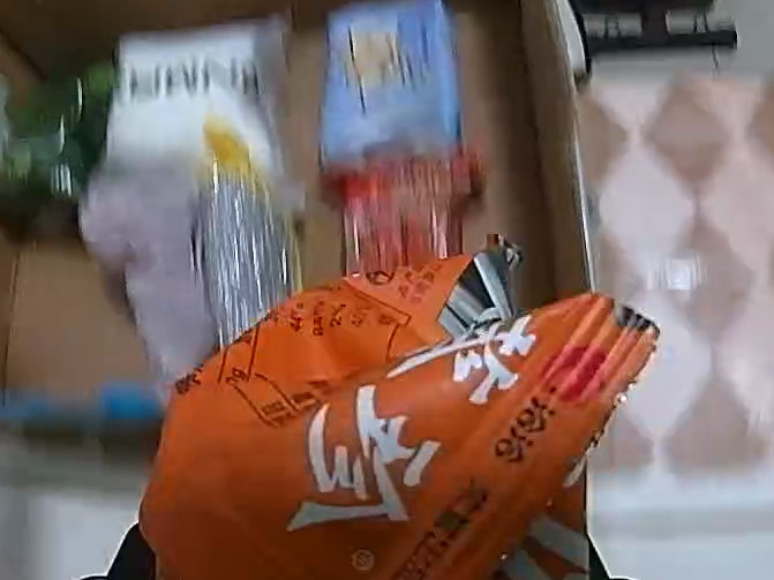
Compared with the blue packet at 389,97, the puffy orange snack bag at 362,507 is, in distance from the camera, closer.
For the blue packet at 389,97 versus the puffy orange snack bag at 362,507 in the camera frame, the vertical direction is up.
